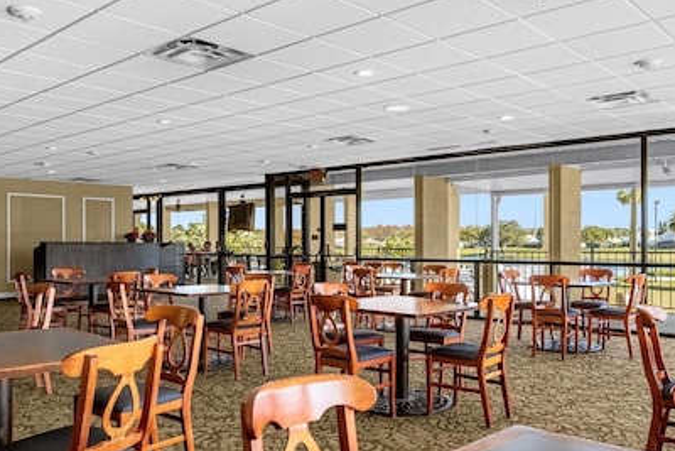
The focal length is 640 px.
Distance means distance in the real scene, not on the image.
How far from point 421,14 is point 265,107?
3344 mm

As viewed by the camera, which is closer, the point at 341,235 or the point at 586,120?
the point at 586,120

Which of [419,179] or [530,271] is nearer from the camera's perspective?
[530,271]

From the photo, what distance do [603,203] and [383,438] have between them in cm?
1064

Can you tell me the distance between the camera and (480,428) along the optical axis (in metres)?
4.42

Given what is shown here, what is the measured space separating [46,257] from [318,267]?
229 inches

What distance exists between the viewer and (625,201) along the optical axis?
42.6 feet

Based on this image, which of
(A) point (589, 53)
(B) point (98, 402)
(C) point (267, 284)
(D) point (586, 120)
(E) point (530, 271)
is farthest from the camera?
(E) point (530, 271)

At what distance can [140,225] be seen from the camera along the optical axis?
2323 cm

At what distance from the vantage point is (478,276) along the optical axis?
10.8 metres

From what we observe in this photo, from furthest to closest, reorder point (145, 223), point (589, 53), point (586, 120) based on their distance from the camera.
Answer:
point (145, 223) → point (586, 120) → point (589, 53)

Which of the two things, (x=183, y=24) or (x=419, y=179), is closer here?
(x=183, y=24)

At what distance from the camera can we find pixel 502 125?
8793 mm

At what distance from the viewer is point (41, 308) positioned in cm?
572

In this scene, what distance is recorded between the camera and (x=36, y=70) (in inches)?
239

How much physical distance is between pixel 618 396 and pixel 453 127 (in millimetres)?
4650

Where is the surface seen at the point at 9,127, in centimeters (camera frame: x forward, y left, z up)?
(896, 446, 132)

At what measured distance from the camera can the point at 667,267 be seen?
8.39 metres

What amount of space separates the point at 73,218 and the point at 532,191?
11.6 m

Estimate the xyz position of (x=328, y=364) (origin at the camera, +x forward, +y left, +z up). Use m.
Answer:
(4.88, 0.07, -1.06)

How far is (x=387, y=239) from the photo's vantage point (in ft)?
56.4

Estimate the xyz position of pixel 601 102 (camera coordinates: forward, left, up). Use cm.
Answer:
(735, -302, 140)

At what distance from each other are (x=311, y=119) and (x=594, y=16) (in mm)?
4332
